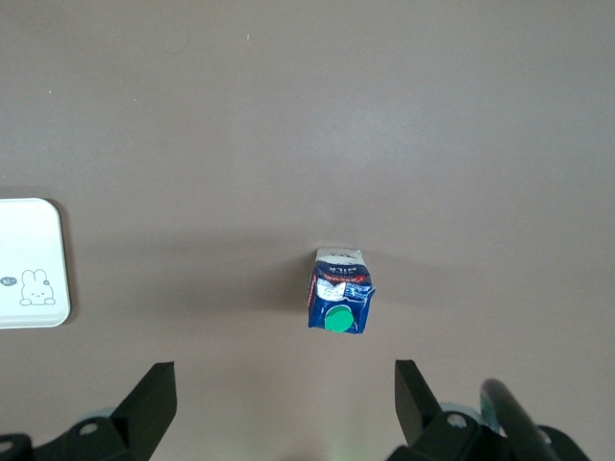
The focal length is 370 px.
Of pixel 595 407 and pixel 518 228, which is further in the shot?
pixel 595 407

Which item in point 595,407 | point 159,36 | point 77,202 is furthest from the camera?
point 595,407

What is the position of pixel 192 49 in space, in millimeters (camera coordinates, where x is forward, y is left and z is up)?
(578, 183, 286)

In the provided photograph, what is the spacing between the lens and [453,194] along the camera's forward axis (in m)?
0.61

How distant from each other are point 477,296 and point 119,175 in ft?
2.08

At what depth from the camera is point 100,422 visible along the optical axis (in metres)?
0.10

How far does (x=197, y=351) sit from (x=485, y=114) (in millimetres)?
627

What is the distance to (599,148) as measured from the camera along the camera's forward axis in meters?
0.60

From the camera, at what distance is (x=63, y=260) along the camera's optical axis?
0.62m

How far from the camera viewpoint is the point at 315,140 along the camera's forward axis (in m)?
0.60

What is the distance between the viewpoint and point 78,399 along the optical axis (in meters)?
0.67

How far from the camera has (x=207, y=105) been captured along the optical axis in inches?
23.25

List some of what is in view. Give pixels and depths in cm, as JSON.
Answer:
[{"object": "milk", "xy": [338, 303], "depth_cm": 42.8}, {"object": "tray", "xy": [34, 264], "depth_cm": 62.3}]

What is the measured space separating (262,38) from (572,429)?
2.850 ft

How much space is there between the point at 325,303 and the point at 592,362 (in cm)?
55.5

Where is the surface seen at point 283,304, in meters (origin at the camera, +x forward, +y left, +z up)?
(0.639, 0.044, -0.125)

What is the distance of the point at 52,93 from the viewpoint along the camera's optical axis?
58.8 cm
